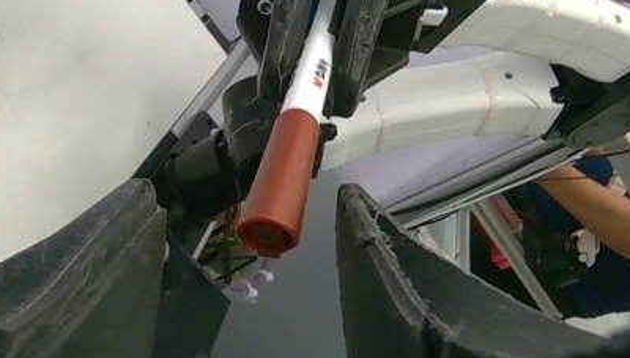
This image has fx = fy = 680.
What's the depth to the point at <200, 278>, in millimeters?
It's about 564 mm away.
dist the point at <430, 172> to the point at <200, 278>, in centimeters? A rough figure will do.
About 39 cm apart.
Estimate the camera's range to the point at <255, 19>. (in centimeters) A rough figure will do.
Roughly 24 cm.
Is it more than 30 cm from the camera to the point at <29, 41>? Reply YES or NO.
YES.
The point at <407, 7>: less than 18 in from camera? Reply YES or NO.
YES.
